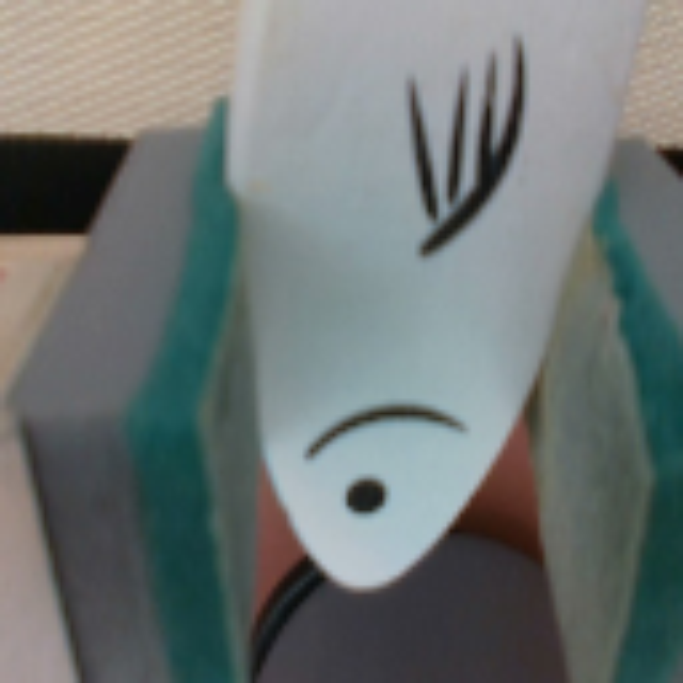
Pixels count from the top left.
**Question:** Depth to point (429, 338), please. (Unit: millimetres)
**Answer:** Roughly 68 millimetres.

